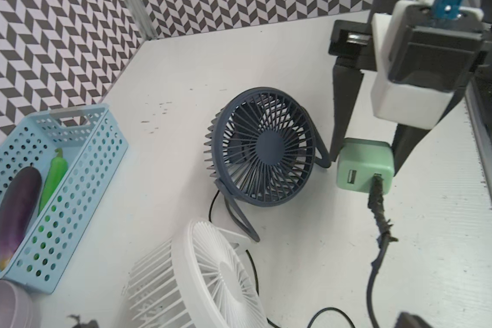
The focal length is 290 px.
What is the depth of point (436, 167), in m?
0.340
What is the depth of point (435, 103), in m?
0.148
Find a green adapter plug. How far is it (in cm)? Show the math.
Pixel: (366, 156)
Endpoints: (363, 192), (368, 139)
Apparent size = sqrt((368 - 363)**2 + (192 - 139)**2) = 53 px
Physical size ~ 4.1 cm
Depth = focal length * physical size / apparent size = 290 * 4.1 / 53 = 22.4 cm
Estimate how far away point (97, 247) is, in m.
0.413
